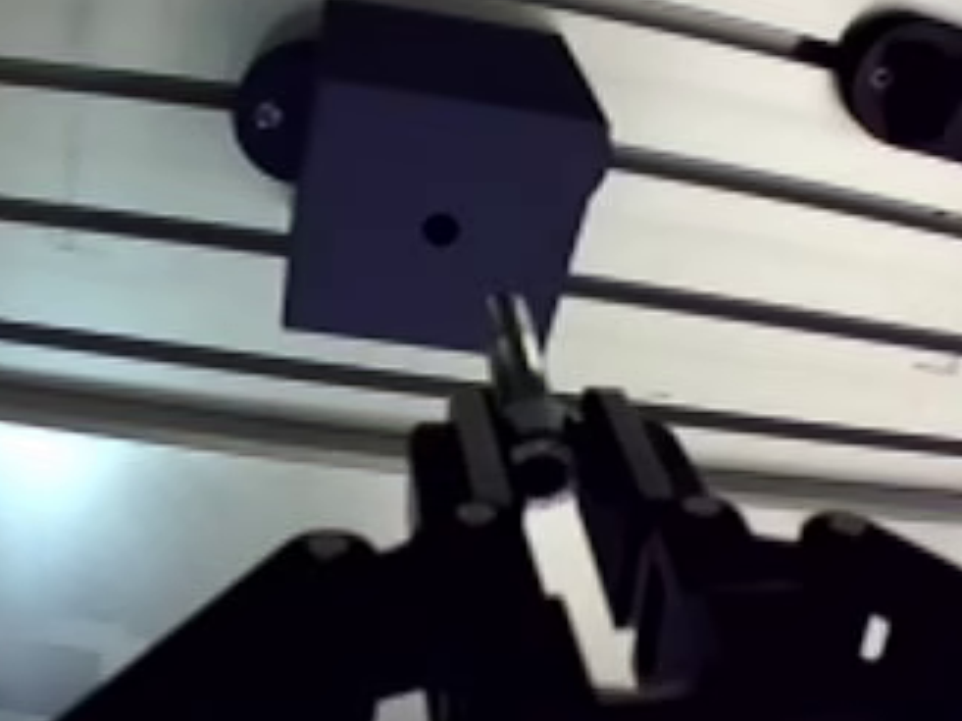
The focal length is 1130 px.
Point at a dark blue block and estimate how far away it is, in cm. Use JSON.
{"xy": [457, 145], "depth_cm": 28.1}
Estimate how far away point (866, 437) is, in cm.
42.9
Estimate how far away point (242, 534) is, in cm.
43.6
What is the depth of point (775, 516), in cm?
43.3
